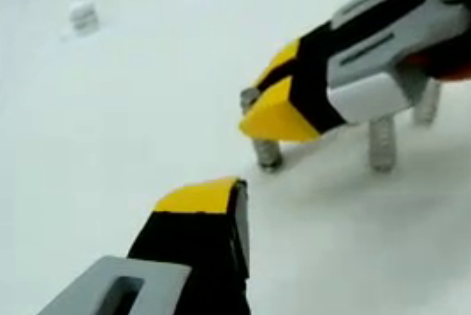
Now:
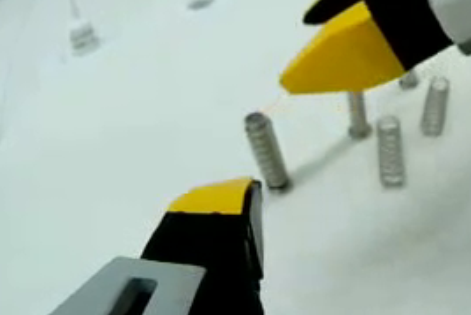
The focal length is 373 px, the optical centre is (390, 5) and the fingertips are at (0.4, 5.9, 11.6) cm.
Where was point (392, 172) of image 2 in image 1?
[383, 156]
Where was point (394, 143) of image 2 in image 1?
[386, 129]
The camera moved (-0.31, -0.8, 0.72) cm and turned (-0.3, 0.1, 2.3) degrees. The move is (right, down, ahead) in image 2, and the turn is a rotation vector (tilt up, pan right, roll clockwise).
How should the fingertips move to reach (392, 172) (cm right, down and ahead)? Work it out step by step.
Match in image 1: (383, 156)
Lens distortion: too large to triangulate
Depth ≈ 20.8 cm
Right of the camera ≈ 0.2 cm
Down from the camera ≈ 10.0 cm
Offset = (right, down, depth) - fingertips = (0.2, 10.0, 20.8) - (0.4, 5.9, 11.6) = (-0.2, 4.1, 9.2) cm
Would closing now pinch that exact spot? no
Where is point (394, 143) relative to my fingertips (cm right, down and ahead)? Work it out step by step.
Match in image 1: (386, 129)
Lens distortion: too large to triangulate
Depth ≈ 22.9 cm
Right of the camera ≈ 0.3 cm
Down from the camera ≈ 8.9 cm
Offset = (right, down, depth) - fingertips = (0.3, 8.9, 22.9) - (0.4, 5.9, 11.6) = (-0.1, 3.0, 11.3) cm
Would closing now pinch that exact spot? no
